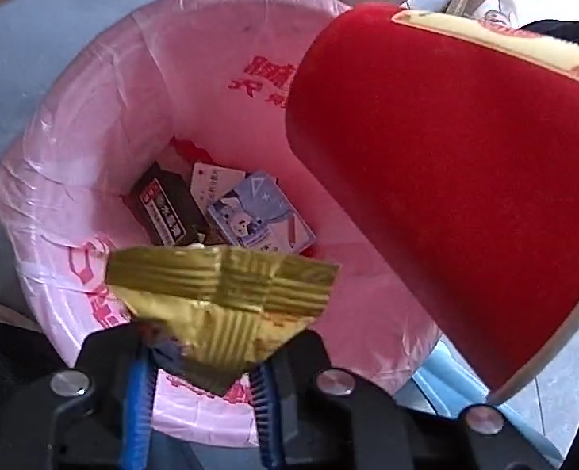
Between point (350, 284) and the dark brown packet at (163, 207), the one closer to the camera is point (350, 284).
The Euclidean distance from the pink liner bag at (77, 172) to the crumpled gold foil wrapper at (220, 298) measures twenty-three centimetres.
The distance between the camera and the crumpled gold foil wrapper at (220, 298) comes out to eight centimetres.
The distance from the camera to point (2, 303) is forty-six centimetres.
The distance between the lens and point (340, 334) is thirty-three centimetres.
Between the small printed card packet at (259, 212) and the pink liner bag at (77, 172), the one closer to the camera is the pink liner bag.
